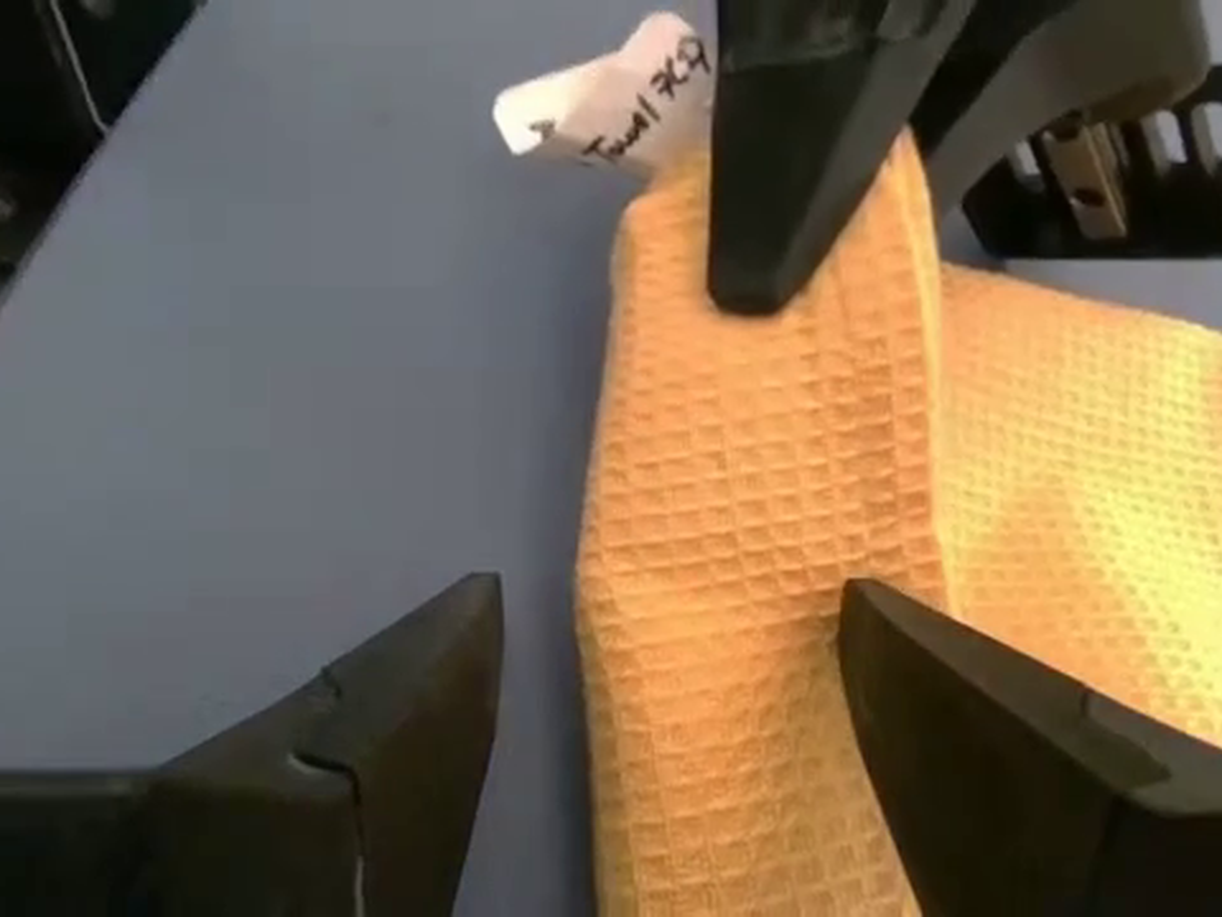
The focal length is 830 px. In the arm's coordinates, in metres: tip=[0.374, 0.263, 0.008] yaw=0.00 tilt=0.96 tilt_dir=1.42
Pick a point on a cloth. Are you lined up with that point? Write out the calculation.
Cloth: pixel (1113, 475)
Where the gripper would land if lowered vertically: (669, 612)
Gap right in the image ≈ 0.095 m
Gap up in the image ≈ 0.041 m
Image right, in the arm's axes = (cos(yaw), sin(yaw)) = (cos(0.00), sin(0.00)) = (1.000, 0.000)
Image up, in the arm's axes = (-sin(yaw), cos(yaw)) = (0.000, 1.000)
Move = gap right × image right + gap up × image up = 0.095 × (1.000, 0.000) + 0.041 × (0.000, 1.000) = (0.095, 0.041) m
Target = tip + move = (0.374, 0.263) + (0.095, 0.041) = (0.469, 0.304) m
Distance to move = √(0.095² + 0.041²) = 0.103 m
Lined up (within 0.02 m)? 0.103 ≥ 0.02, so no
